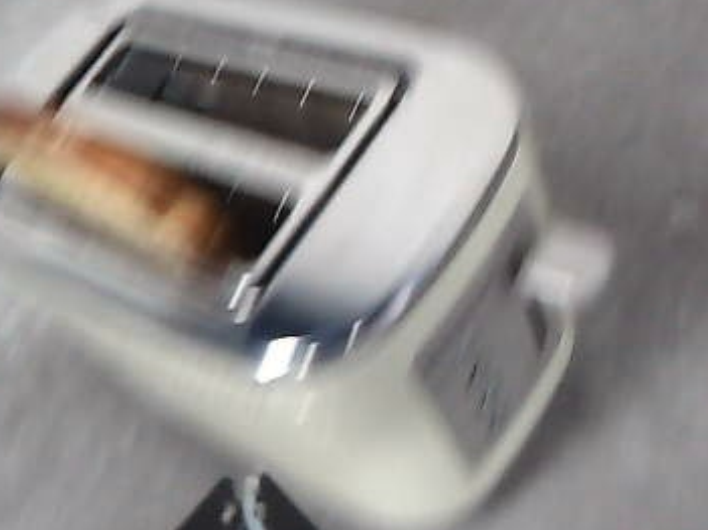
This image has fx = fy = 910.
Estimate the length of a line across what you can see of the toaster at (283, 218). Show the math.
Real size ≈ 28.6 cm
Endpoints: (2, 83), (569, 356)
Size in pixels = √((569 - 2)² + (356 - 83)²) = 629 px
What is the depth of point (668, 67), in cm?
50.6
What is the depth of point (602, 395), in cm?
42.7
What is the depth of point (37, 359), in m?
0.58
